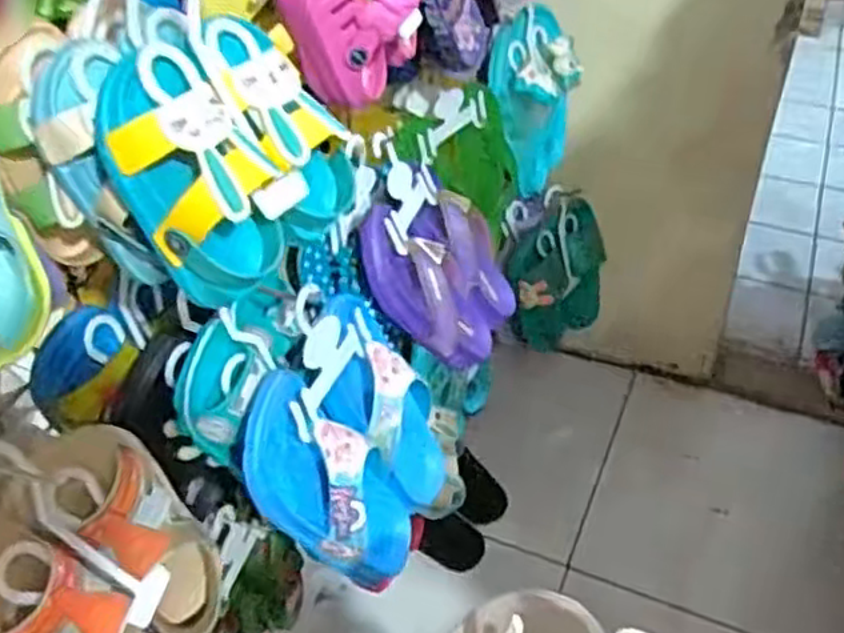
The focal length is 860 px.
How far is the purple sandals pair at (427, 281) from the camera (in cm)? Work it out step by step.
Edge pixels: (369, 209), (503, 324)
True size ≈ 15.7 cm
Size in pixels = √((503 − 369)² + (324 − 209)²) = 177 px
Distance = focal length × true size / size in pixels = 860 × 15.7 / 177 = 76.3 cm
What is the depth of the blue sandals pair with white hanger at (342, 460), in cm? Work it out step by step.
Edge pixels: (416, 373), (282, 533)
True size ≈ 15.9 cm
Size in pixels = √((416 − 282)² + (533 − 373)²) = 209 px
Distance = focal length × true size / size in pixels = 860 × 15.9 / 209 = 65.4 cm
